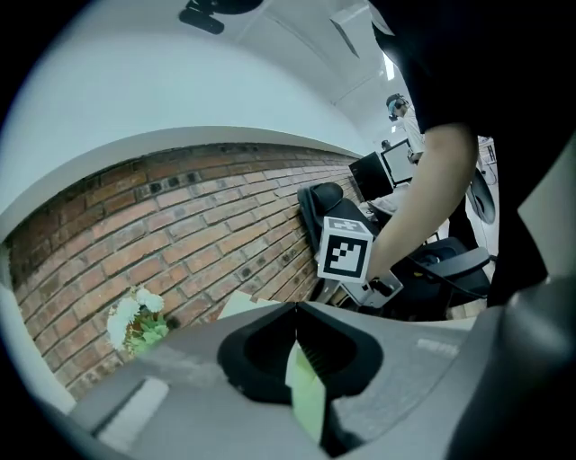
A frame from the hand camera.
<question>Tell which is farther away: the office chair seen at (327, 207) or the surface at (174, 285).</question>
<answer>The office chair seen at (327, 207)</answer>
